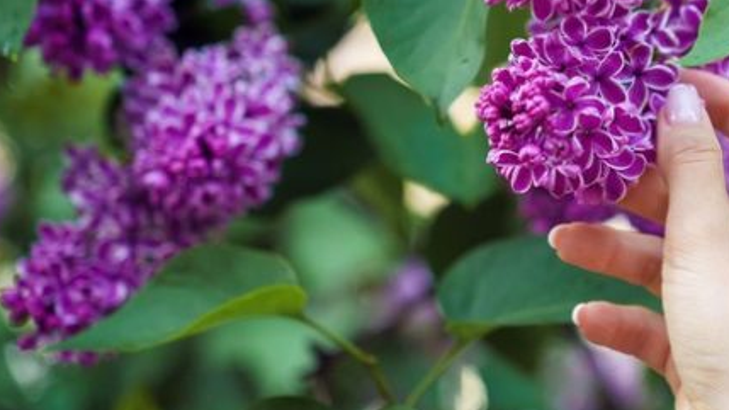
- How long is it, the green leaf located at (196, 298)?
- Approximately 95 mm.
- Range to the green leaf located at (196, 298)?
- 789 mm.
